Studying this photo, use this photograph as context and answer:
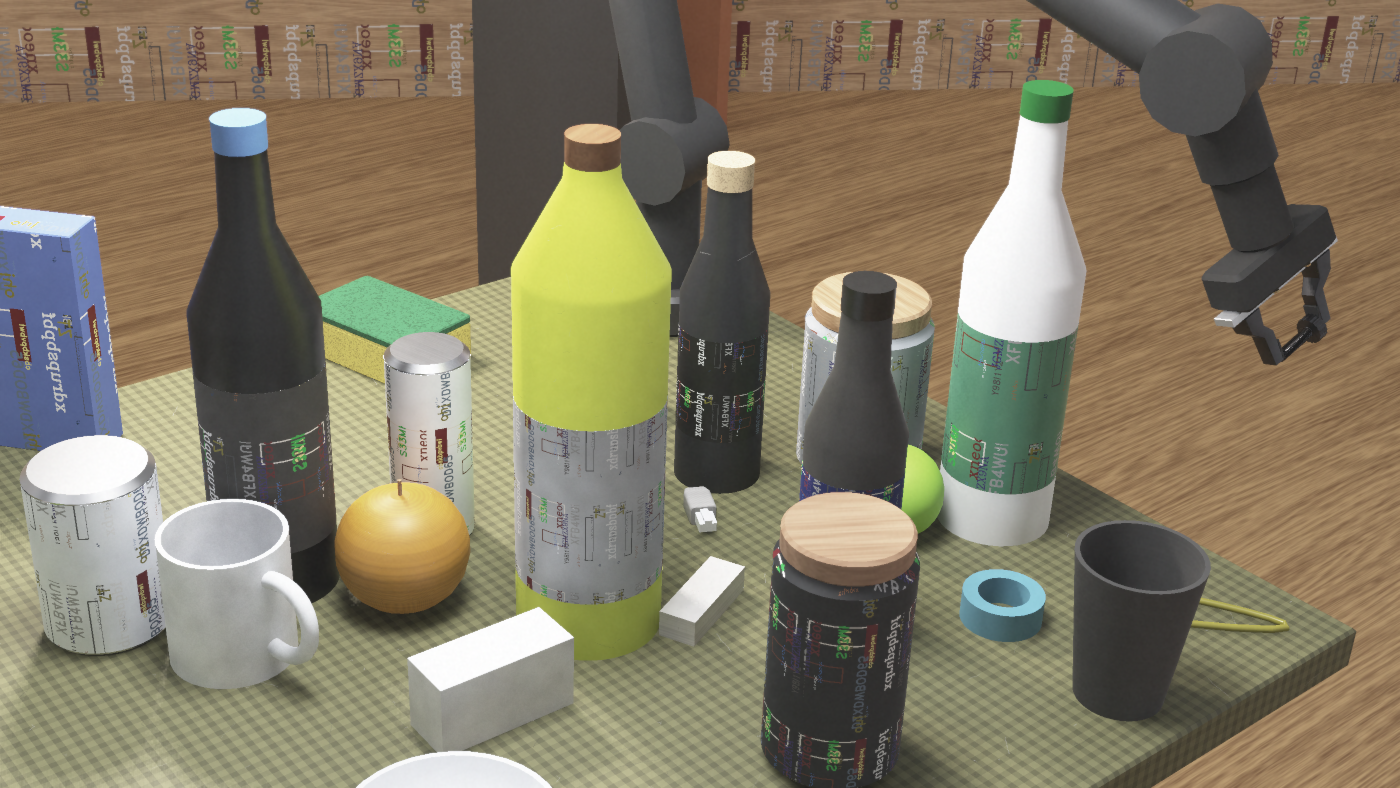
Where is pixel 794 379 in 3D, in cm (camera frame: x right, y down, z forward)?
(7.2, -1.1, 139.8)

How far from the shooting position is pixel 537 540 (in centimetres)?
104.6

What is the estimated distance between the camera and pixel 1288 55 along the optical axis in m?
4.70

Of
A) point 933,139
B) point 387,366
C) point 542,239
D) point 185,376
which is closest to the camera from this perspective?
point 542,239

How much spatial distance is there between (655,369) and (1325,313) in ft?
1.67

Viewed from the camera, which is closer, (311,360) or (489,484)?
(311,360)

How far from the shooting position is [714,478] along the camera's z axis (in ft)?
4.07

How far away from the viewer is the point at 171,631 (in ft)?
3.40

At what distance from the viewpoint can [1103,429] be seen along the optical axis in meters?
3.07

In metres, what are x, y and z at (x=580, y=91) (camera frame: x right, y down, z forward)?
(-0.173, -0.439, 2.651)

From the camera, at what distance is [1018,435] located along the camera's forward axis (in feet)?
3.81

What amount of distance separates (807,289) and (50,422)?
2.37 meters

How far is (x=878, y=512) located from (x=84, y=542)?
44.3cm

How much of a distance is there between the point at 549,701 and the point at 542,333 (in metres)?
0.21

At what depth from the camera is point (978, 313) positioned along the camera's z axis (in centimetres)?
113.6

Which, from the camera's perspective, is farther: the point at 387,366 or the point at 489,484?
the point at 489,484

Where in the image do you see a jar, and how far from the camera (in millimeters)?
(839, 640), 927 millimeters

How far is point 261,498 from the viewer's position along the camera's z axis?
1068mm
